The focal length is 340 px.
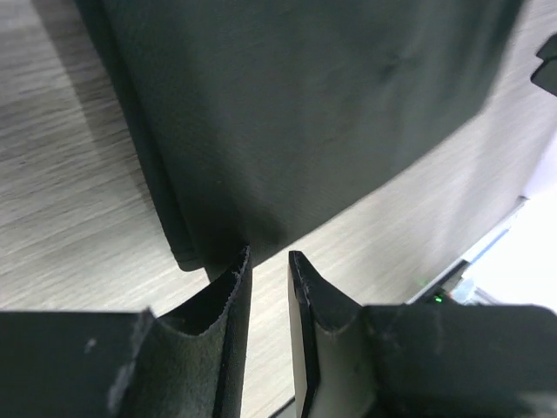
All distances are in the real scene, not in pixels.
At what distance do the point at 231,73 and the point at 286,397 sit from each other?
35.8 cm

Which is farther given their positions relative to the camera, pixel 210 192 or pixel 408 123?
pixel 408 123

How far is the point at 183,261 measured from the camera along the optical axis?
0.154 m

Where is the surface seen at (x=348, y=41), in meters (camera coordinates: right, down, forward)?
(0.031, -0.076, 0.153)

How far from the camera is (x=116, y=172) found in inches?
4.77

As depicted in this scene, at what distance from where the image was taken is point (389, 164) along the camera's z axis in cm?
23.2

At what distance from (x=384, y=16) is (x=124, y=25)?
12.0 cm

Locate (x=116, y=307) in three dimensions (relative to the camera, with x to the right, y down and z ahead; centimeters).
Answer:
(-7.4, 4.4, 15.3)

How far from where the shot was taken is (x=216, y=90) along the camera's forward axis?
122 millimetres

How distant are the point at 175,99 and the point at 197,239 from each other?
0.198 ft

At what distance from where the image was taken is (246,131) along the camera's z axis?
0.140 meters

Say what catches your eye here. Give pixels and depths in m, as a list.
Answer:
- black t-shirt (305, 113): 0.157 m

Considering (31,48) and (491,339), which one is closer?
(491,339)

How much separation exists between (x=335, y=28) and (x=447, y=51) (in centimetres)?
10.3

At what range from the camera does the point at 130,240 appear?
140mm

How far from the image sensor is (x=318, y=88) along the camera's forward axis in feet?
0.506

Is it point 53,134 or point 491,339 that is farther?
point 53,134

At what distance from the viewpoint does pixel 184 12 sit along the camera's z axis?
10.3cm
